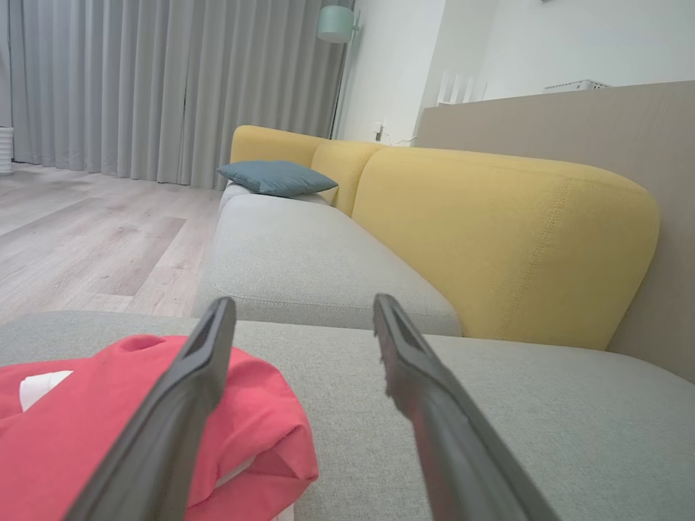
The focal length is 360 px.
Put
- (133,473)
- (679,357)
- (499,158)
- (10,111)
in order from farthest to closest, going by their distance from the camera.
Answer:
(10,111)
(499,158)
(679,357)
(133,473)

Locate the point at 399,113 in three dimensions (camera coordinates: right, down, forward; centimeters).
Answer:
(29.9, -85.3, 214.5)

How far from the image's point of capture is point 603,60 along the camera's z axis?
1.279 metres

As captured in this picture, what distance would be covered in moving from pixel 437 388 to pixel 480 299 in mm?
789

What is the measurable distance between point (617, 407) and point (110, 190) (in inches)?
125.78

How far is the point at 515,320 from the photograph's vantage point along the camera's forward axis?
75.7 cm

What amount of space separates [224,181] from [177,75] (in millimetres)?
1051

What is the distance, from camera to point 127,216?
2.051 m

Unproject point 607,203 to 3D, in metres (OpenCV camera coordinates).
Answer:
(0.479, -0.105, 0.711)

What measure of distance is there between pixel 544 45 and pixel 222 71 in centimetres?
279.1

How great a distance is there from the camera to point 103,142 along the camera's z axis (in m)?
3.124

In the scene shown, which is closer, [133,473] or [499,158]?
[133,473]

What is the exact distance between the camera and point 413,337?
88mm

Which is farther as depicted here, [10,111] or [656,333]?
[10,111]

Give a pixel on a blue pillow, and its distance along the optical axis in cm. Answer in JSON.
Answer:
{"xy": [276, 177], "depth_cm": 171.4}

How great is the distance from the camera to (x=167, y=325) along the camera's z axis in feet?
1.422

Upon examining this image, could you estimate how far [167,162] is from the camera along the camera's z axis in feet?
11.049

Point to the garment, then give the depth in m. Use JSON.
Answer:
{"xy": [56, 427], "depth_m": 0.174}

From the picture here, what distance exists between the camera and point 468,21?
1.842 meters
